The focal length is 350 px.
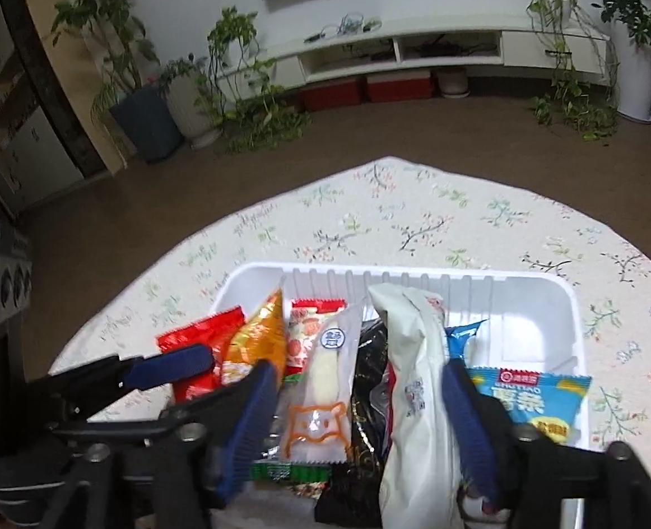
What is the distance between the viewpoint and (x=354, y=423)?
0.564 feet

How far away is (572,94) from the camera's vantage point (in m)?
1.139

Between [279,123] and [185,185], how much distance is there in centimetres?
61.3

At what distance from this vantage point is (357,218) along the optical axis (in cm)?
34.7

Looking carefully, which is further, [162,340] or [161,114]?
[161,114]

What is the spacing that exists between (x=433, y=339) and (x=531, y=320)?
0.107 m

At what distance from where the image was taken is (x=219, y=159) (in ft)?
5.999

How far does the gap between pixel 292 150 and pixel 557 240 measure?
4.938ft

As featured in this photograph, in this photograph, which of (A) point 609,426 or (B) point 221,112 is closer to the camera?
(A) point 609,426

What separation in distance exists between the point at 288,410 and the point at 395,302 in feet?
0.284

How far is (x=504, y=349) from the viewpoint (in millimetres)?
207

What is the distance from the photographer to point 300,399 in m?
0.183

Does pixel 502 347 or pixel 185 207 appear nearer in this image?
pixel 502 347

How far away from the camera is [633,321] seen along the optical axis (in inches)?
7.06

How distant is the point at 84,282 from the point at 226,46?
1505mm

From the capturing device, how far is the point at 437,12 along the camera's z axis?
4.694 ft

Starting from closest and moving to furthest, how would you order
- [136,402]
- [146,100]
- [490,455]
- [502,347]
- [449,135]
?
1. [490,455]
2. [502,347]
3. [136,402]
4. [449,135]
5. [146,100]

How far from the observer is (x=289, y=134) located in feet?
5.636

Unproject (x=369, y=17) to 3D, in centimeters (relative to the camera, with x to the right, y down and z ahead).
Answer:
(20.8, -138.5, 155.4)

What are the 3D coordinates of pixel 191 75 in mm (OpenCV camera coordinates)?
(-819, -1122, 1726)

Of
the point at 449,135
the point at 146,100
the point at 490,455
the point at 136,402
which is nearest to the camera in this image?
the point at 490,455

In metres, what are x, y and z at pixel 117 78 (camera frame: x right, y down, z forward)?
(-1.520, -1.337, 1.876)

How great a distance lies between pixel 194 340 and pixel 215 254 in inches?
6.59
